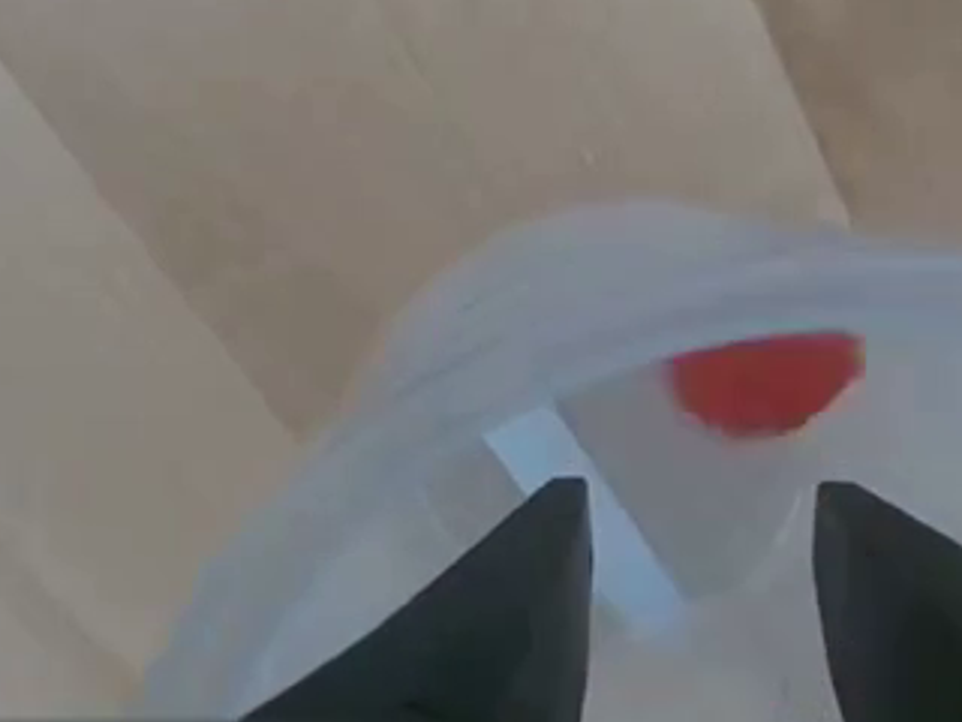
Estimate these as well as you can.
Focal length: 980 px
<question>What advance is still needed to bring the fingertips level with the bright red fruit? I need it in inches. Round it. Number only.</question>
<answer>2</answer>
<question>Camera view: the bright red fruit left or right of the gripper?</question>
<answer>right</answer>
